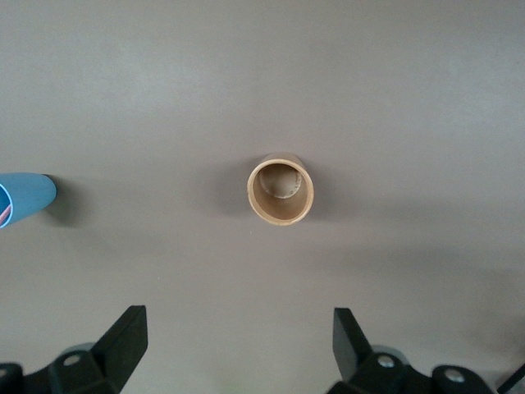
With depth held fixed, what translation aligns the gripper with the tan cup at (280, 182)?
Right: 3.9 cm / up: 4.5 cm
How far in the gripper's pointing direction does the tan cup at (280, 182) lie beyond the fingertips?
Around 34.3 cm
